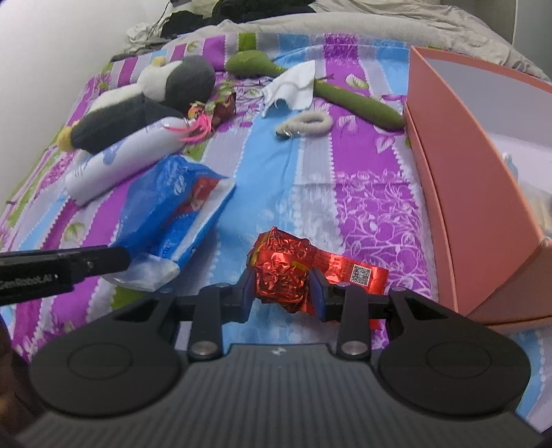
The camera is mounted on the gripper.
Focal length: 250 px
> The pink box at (465, 172) — depth?
0.136 metres.
> Who's closer to the camera, the crumpled red foil packet at (279, 265) or the spot at pixel (335, 168)?
The crumpled red foil packet at (279, 265).
> What's the as-the-crow-flies distance from the spot at pixel (180, 181) to the crumpled red foil packet at (279, 265)?
0.118 metres.
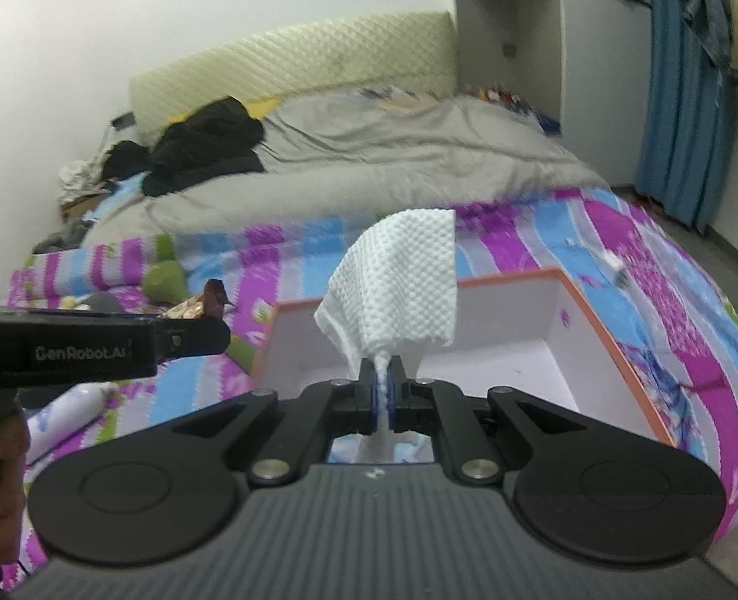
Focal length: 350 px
> The spot at pixel (614, 264) — depth?
0.487 metres.
> Who's closer to the camera, the white embossed paper towel at (395, 291) or the pouch at (203, 303)?
The white embossed paper towel.
> What's the as-the-crow-flies distance from the white embossed paper towel at (395, 291) to the pouch at (203, 303)?
0.104 metres.
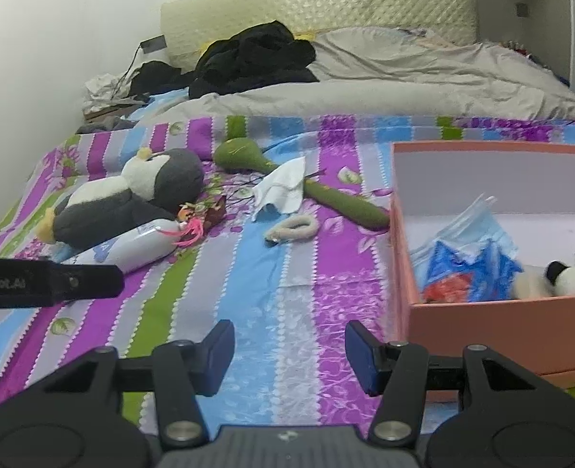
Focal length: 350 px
> The salmon-pink cardboard box at (524, 325) — depth?
0.201 metres.
> Who's closer to the camera, the spot at pixel (56, 278) or the spot at pixel (150, 282)?
The spot at pixel (56, 278).
> What's the as-the-crow-flies distance from the salmon-pink cardboard box at (524, 325) to the spot at pixel (479, 148)?
0.309 metres.
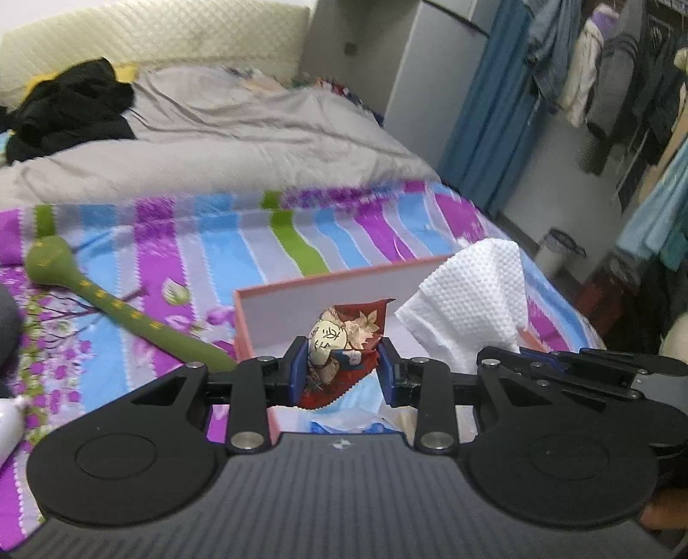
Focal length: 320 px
> The towel at (469, 301) — depth?
0.195 metres.
> Who's closer to the camera, the green stuffed snake at (99, 297) or the grey duvet at (241, 142)?
The green stuffed snake.
> What's the as-the-crow-flies distance from the small red pouch at (344, 353) to the green stuffed snake at (99, 297)?
0.418 metres.
